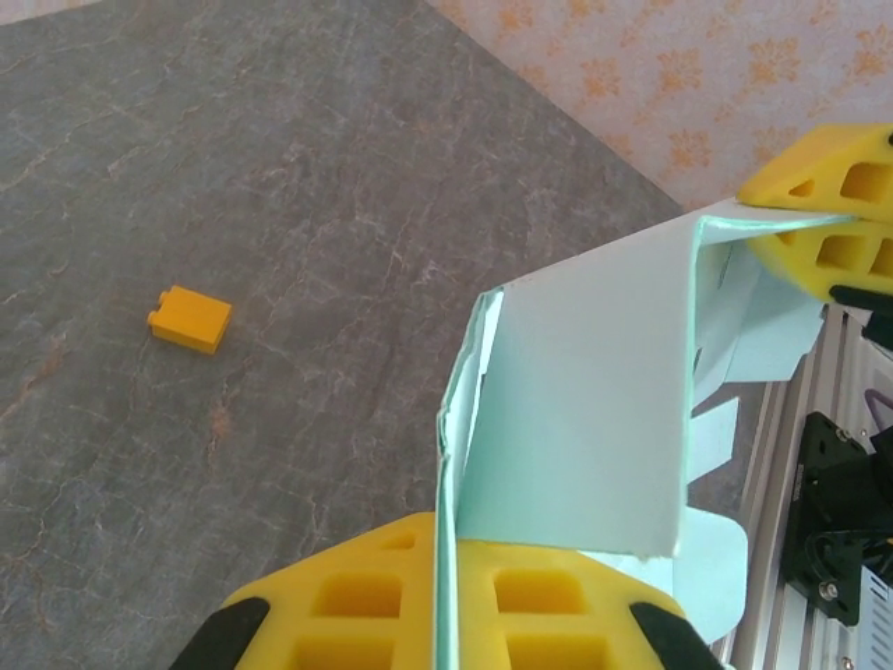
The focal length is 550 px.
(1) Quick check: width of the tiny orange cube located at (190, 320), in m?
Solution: Around 0.04 metres, I'd say.
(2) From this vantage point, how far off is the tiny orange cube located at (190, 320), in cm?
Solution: The depth is 34 centimetres.
